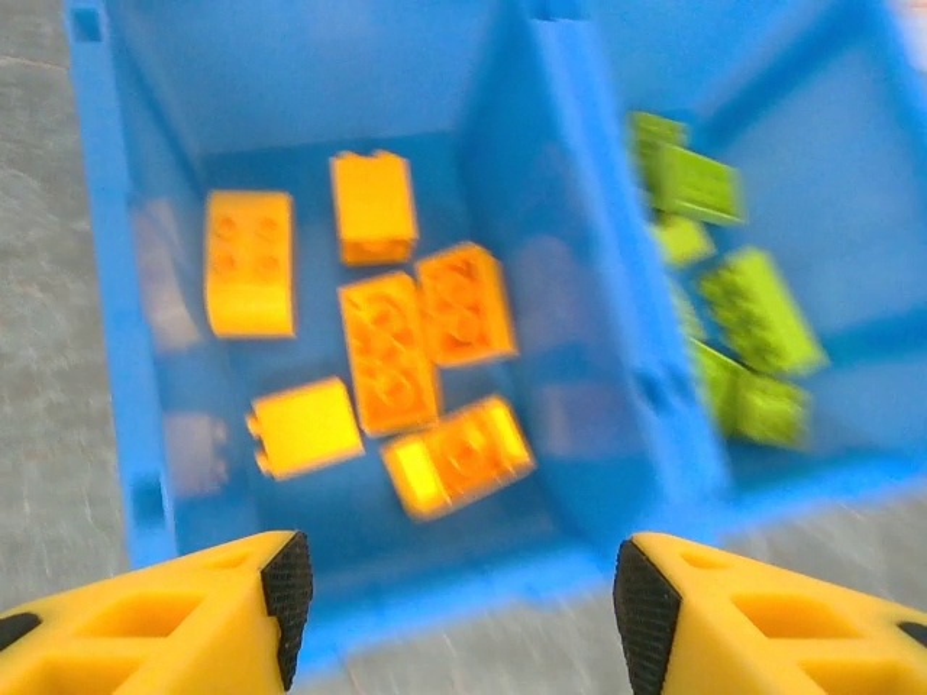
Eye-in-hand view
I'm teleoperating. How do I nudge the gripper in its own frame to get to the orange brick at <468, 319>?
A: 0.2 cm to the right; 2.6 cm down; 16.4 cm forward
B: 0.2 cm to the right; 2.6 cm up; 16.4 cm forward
A: 0.2 cm to the right; 2.6 cm down; 16.4 cm forward
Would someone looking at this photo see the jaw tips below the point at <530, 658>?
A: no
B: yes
A: no
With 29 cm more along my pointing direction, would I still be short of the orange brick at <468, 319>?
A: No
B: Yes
A: No
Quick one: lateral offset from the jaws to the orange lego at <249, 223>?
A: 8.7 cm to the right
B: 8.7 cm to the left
B: 8.7 cm to the left
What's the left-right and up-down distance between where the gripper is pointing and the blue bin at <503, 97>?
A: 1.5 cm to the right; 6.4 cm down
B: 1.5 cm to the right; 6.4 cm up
B: 1.5 cm to the right; 6.4 cm up
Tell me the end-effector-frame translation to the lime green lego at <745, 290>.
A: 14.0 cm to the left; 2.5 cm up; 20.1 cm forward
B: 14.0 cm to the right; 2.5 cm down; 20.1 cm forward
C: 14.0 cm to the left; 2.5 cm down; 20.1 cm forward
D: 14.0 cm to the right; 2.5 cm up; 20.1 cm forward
B: 14.0 cm to the right; 2.5 cm down; 20.1 cm forward
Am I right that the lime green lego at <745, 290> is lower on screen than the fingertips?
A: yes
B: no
B: no
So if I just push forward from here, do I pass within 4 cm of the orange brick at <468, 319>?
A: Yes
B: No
A: Yes
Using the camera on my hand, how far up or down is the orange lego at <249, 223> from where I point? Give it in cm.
1.8 cm up
